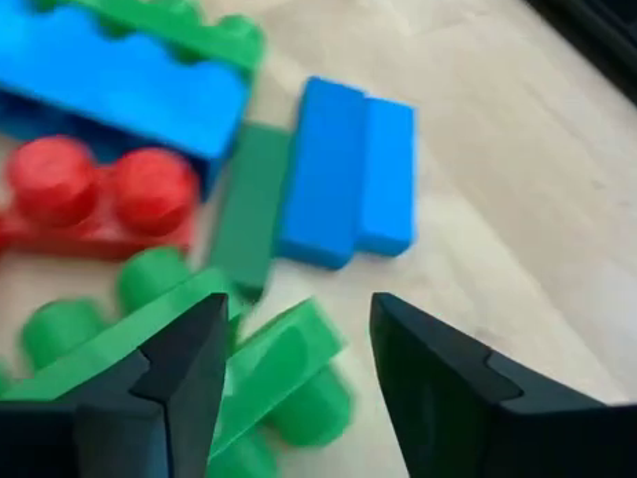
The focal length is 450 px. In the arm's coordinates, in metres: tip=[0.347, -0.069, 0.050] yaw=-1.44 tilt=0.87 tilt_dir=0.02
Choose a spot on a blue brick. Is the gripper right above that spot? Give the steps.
Blue brick: pixel (11, 66)
Going straight down, the gripper lands at: (283, 339)
Error right in the picture ≈ -0.098 m
Error up in the picture ≈ 0.094 m
Picture right, in the arm's axes = (cos(yaw), sin(yaw)) = (cos(-1.44), sin(-1.44)) = (0.130, -0.991)
Picture up, in the arm's axes = (-sin(yaw), cos(yaw)) = (0.991, 0.130)
Move = error right · picture right + error up · picture up = -0.098 · (0.130, -0.991) + 0.094 · (0.991, 0.130) = (0.080, 0.109) m
Target = tip + move = (0.347, -0.069) + (0.080, 0.109) = (0.427, 0.040) m
Distance to move = √(0.080² + 0.109²) = 0.135 m
Lined up (within 0.02 m)? 0.135 ≥ 0.02, so no
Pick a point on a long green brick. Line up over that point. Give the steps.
Long green brick: pixel (241, 255)
Going straight down, the gripper lands at: (283, 339)
Error right in the picture ≈ -0.011 m
Error up in the picture ≈ 0.036 m
Picture right, in the arm's axes = (cos(yaw), sin(yaw)) = (cos(-1.44), sin(-1.44)) = (0.130, -0.991)
Picture up, in the arm's axes = (-sin(yaw), cos(yaw)) = (0.991, 0.130)
Move = error right · picture right + error up · picture up = -0.011 · (0.130, -0.991) + 0.036 · (0.991, 0.130) = (0.034, 0.016) m
Target = tip + move = (0.347, -0.069) + (0.034, 0.016) = (0.381, -0.053) m
Distance to move = √(0.034² + 0.016²) = 0.038 m
Already lined up (within 0.02 m)? 0.038 ≥ 0.02, so no
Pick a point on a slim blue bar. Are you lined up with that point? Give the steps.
Slim blue bar: pixel (324, 197)
Going straight down, the gripper lands at: (283, 339)
Error right in the picture ≈ 0.021 m
Error up in the picture ≈ 0.064 m
Picture right, in the arm's axes = (cos(yaw), sin(yaw)) = (cos(-1.44), sin(-1.44)) = (0.130, -0.991)
Picture up, in the arm's axes = (-sin(yaw), cos(yaw)) = (0.991, 0.130)
Move = error right · picture right + error up · picture up = 0.021 · (0.130, -0.991) + 0.064 · (0.991, 0.130) = (0.066, -0.012) m
Target = tip + move = (0.347, -0.069) + (0.066, -0.012) = (0.413, -0.081) m
Distance to move = √(0.066² + (-0.012)²) = 0.067 m
Lined up (within 0.02 m)? 0.067 ≥ 0.02, so no
